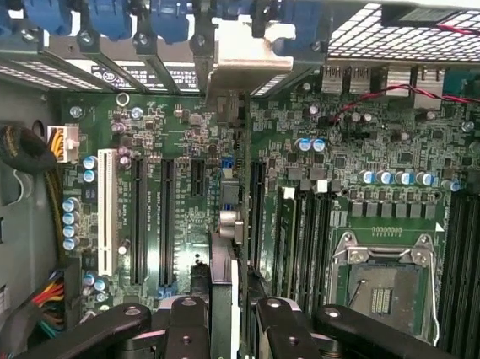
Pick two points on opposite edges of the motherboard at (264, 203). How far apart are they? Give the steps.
Actual span ≈ 27.5 cm
Edge pixels: (64, 186), (448, 219)
Apparent span = √((448 - 64)² + (219 - 186)²) = 385 px
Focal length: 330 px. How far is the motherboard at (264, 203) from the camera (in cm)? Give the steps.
Depth = focal length × actual span / apparent span = 330 × 27.5 / 385 = 23.6 cm
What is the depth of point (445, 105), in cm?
22.7
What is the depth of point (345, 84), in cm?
21.5
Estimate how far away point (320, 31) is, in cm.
11.6
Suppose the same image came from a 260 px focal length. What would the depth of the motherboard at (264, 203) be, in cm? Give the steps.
Depth = focal length × actual span / apparent span = 260 × 27.5 / 385 = 18.6 cm
